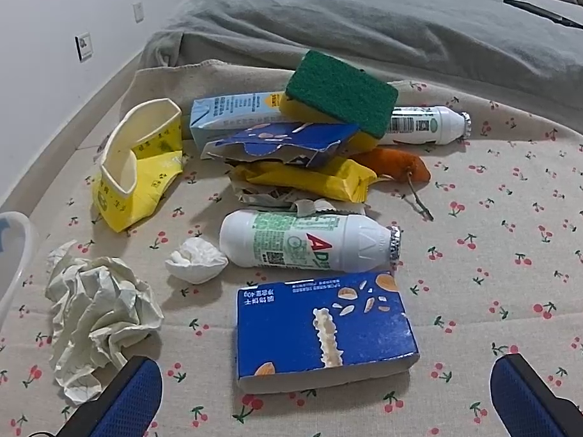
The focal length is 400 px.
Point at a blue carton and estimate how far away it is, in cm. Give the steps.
Location: (323, 331)
Edges: (237, 342), (409, 322)
Span in pixels = √((409 - 237)² + (342 - 322)²) = 173 px
Physical span ≈ 9.0 cm
Depth = focal length · physical span / span in pixels = 400 · 9.0 / 173 = 20.8 cm
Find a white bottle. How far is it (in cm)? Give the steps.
Location: (307, 241)
Edges: (218, 238), (396, 244)
Span in pixels = √((396 - 218)² + (244 - 238)²) = 178 px
Physical span ≈ 11.3 cm
Depth = focal length · physical span / span in pixels = 400 · 11.3 / 178 = 25.4 cm
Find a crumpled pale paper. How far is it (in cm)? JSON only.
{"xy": [96, 315], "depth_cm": 19.5}
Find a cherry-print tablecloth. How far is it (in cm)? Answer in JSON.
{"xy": [550, 245], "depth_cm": 26.8}
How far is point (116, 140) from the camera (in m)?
0.266
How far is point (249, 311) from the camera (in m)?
0.207
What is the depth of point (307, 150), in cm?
24.3
